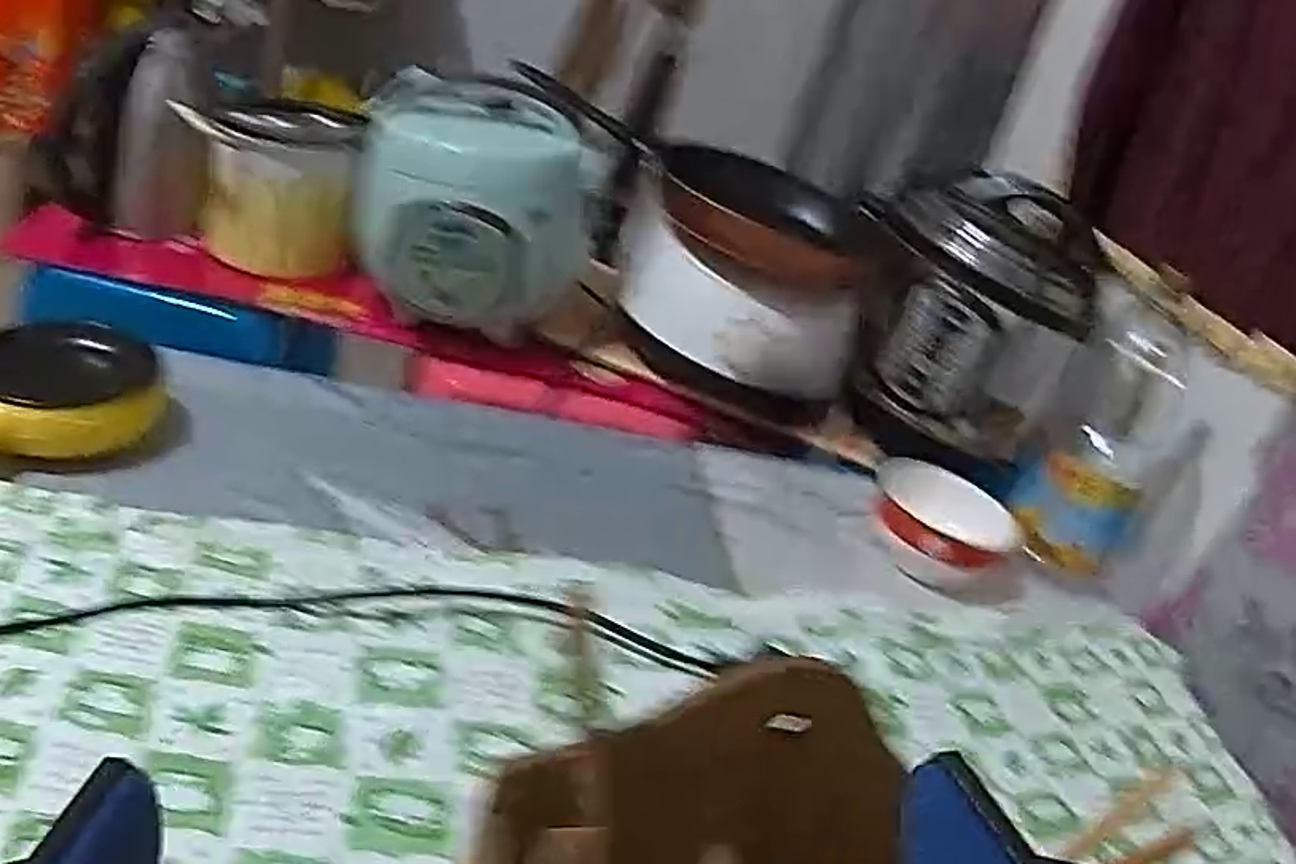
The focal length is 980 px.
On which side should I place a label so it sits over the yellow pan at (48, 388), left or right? left
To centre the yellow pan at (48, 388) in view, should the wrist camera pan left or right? left
